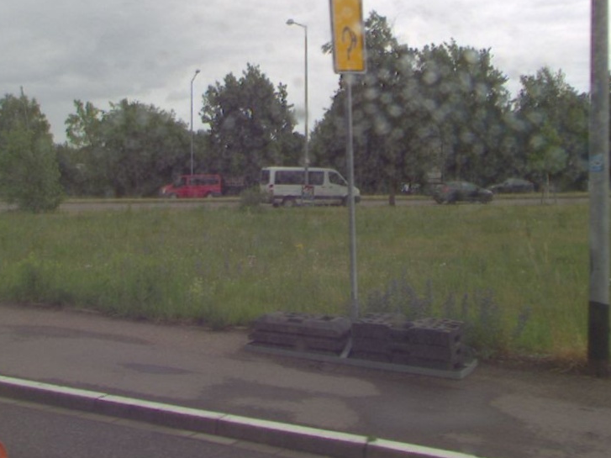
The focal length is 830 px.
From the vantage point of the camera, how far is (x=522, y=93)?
80868 mm

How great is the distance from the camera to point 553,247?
63.0ft

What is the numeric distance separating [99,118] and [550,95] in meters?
41.6

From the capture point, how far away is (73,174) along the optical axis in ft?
237

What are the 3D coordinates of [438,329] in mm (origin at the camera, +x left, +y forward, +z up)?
(-985, 6385, -723)

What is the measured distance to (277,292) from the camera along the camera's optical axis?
9.78 m

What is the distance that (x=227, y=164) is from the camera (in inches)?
2790

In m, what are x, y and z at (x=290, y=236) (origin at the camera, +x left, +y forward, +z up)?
(0.44, 21.99, -0.18)

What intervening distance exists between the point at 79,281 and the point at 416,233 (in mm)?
15348

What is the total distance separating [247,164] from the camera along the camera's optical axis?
72.5m

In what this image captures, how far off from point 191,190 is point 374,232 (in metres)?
41.9

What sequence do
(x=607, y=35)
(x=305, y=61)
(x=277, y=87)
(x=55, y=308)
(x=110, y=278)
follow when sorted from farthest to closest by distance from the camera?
(x=277, y=87)
(x=305, y=61)
(x=110, y=278)
(x=55, y=308)
(x=607, y=35)

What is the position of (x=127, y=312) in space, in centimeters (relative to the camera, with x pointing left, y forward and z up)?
(189, 860, -84)

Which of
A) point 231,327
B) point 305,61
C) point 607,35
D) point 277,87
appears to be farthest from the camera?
point 277,87

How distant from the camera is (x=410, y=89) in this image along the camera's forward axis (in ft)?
145

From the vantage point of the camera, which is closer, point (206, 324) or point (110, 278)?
point (206, 324)

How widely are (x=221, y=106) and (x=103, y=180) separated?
1200 centimetres

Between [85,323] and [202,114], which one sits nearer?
[85,323]

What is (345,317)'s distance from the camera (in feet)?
27.1

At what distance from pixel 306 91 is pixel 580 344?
125 feet

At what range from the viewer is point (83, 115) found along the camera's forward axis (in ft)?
222

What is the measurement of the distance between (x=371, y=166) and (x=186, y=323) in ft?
238

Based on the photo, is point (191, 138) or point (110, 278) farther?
point (191, 138)
